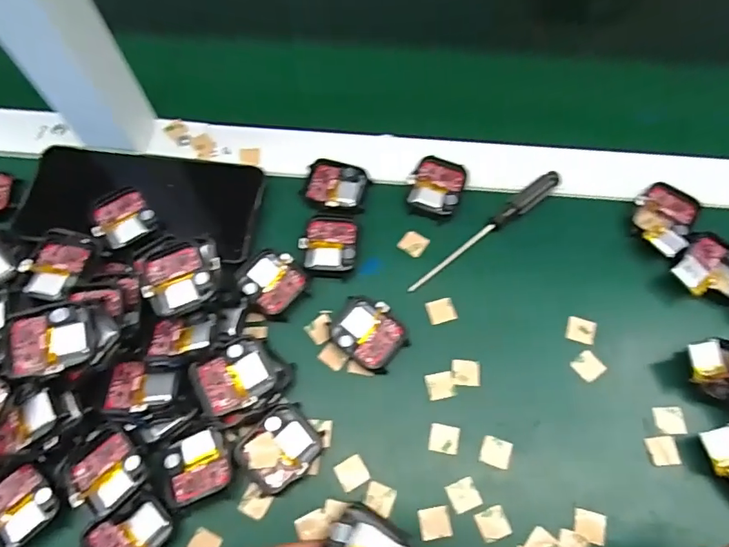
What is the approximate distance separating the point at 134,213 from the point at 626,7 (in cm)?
108.9

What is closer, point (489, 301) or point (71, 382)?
point (71, 382)

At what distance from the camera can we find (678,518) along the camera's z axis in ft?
0.901

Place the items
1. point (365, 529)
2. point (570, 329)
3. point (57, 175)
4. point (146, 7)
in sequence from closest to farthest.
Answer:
point (365, 529), point (570, 329), point (57, 175), point (146, 7)

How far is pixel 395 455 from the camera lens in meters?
0.296

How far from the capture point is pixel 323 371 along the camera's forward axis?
0.316m

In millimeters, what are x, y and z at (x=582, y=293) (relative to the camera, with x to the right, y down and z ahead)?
(142, 13, 331)

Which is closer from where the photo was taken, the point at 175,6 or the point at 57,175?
the point at 57,175

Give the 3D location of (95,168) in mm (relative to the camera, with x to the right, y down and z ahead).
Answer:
(-210, -82, 397)

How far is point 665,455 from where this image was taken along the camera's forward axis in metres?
0.289

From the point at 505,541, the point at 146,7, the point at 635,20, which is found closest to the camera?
the point at 505,541

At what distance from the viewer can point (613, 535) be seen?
27.6cm

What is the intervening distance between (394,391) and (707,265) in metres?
0.217

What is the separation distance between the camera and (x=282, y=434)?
29.3 centimetres

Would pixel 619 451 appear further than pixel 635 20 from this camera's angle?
No

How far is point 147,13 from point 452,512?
499 millimetres

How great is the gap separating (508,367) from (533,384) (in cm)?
1.8

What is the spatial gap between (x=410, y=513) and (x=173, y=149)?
299 millimetres

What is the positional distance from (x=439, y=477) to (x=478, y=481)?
22 mm

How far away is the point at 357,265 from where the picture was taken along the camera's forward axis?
341mm

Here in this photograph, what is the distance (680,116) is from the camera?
2.306 ft

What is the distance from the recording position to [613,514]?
0.919 feet

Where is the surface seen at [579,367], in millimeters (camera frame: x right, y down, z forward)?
(132, 58, 312)
